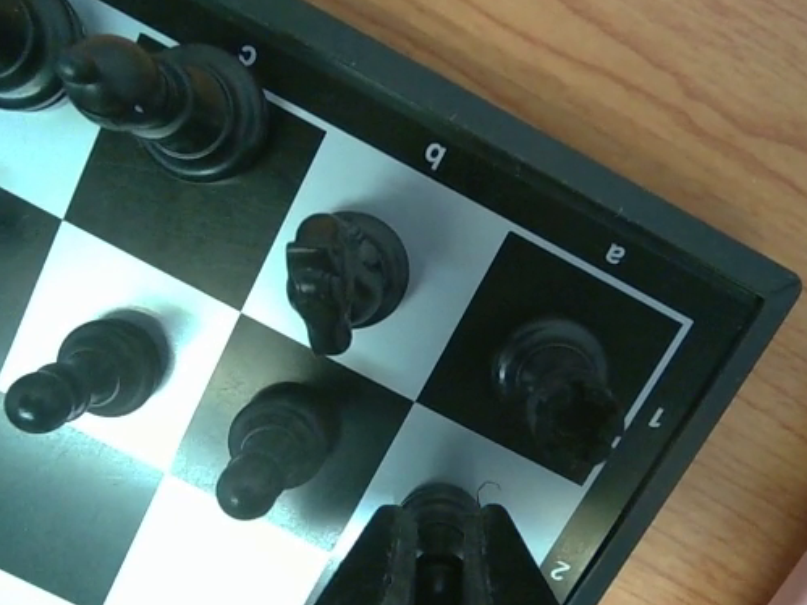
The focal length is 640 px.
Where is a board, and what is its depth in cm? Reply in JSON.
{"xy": [89, 576], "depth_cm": 11.1}
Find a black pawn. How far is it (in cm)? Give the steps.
Pixel: (107, 368)
Endpoints: (9, 389), (167, 355)
Apparent span = √((167 − 9)² + (389 − 355)²) = 162 px
Physical span ≈ 2.5 cm
Distance = focal length × physical span / apparent span = 640 × 2.5 / 162 = 9.9 cm
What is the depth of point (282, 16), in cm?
9.3
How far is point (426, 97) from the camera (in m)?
0.094
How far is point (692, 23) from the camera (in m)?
0.107
